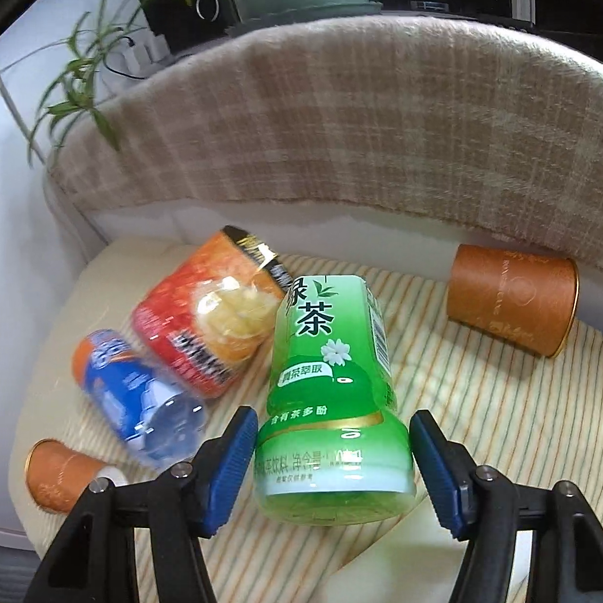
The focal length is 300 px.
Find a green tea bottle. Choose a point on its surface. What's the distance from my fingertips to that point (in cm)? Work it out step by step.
Where the fingertips would meet: pixel (333, 415), depth ≈ 12.9 cm
Green tea bottle: pixel (332, 453), depth ≈ 8.7 cm
Forward = object depth - fingertip depth = 8.7 - 12.9 = -4.2 cm
Right of the fingertips ≈ -0.1 cm
Down from the fingertips ≈ 0.1 cm
Distance = √(forward² + right² + down²) = √((-4.2)² + (-0.1)² + 0.1²) = 4.2 cm
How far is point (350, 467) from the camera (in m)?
0.084
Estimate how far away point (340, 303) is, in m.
0.123
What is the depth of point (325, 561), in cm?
14.8
